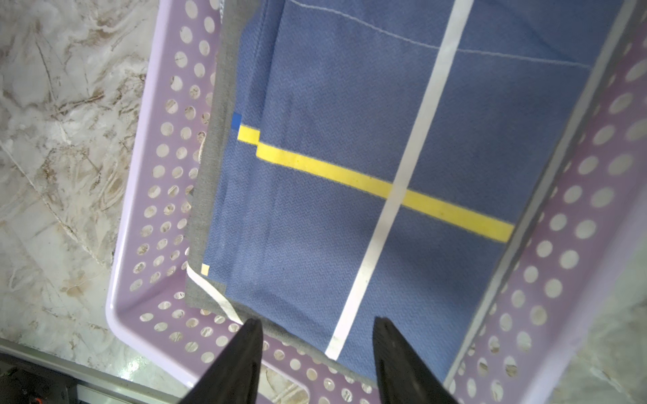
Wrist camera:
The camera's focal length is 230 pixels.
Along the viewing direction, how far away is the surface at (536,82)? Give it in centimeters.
10 centimeters.
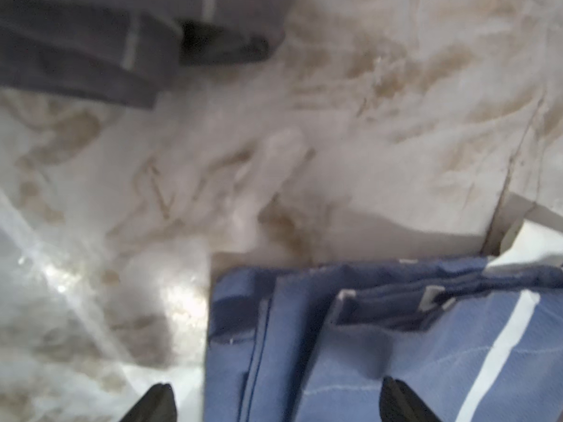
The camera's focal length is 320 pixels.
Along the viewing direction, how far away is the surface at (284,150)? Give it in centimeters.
9 centimeters.
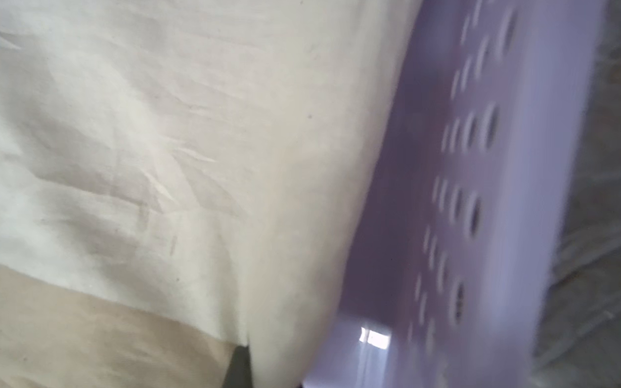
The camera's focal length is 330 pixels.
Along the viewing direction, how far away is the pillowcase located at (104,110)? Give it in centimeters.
9 centimeters.
